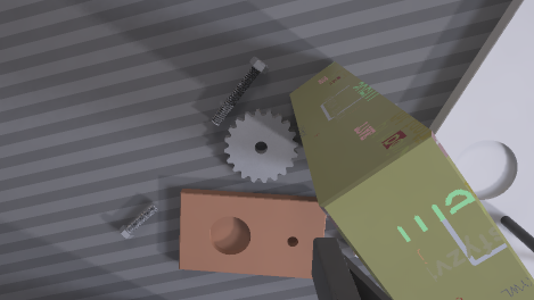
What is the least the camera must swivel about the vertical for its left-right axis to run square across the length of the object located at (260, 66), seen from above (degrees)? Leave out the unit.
38
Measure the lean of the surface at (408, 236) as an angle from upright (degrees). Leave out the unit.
90
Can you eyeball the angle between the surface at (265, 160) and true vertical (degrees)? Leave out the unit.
90
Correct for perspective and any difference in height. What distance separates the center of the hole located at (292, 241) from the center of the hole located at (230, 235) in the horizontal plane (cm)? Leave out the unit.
4
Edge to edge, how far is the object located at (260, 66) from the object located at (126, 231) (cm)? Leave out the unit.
6
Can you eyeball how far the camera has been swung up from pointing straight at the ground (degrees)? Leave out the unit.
14
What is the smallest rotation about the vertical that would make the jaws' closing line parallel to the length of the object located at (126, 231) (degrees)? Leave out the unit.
42
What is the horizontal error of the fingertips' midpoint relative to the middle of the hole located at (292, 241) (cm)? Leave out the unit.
9
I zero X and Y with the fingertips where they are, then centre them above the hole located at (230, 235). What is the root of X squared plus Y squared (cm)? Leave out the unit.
8
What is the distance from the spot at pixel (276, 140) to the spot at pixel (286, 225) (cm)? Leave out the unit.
5
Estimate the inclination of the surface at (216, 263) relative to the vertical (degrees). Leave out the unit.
90
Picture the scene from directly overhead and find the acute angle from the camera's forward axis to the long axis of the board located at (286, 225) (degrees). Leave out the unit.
87
